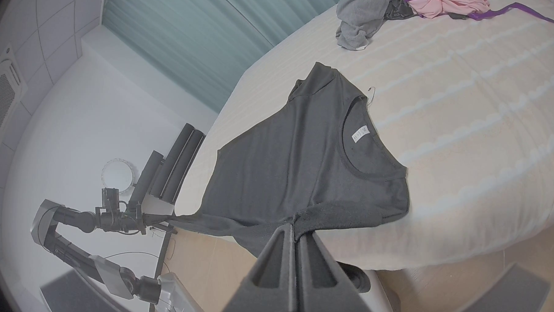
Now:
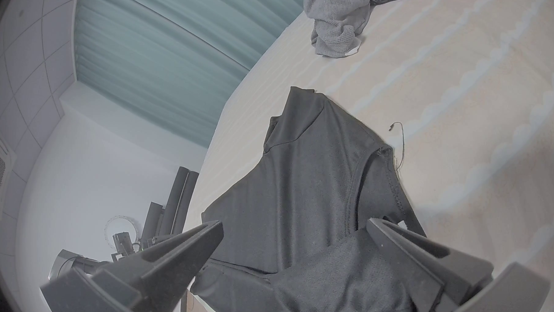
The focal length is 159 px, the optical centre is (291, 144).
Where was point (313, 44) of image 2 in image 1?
[337, 37]
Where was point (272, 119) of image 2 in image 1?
[298, 81]
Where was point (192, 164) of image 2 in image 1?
[198, 123]
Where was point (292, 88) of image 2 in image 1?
[317, 63]
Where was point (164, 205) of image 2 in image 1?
[165, 155]
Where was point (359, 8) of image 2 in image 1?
[374, 20]
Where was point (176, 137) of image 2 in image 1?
[188, 95]
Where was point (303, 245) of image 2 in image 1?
[309, 146]
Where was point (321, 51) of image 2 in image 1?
[341, 43]
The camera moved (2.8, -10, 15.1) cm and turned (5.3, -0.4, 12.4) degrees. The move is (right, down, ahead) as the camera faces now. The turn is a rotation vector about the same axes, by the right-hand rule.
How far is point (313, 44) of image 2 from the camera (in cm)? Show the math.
Same point in image 1: (337, 37)
Lens distortion: too large to triangulate
Depth ≈ 40.4 cm
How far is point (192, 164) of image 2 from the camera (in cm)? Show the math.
Same point in image 1: (198, 123)
Lens distortion: too large to triangulate
Depth ≈ 219.4 cm
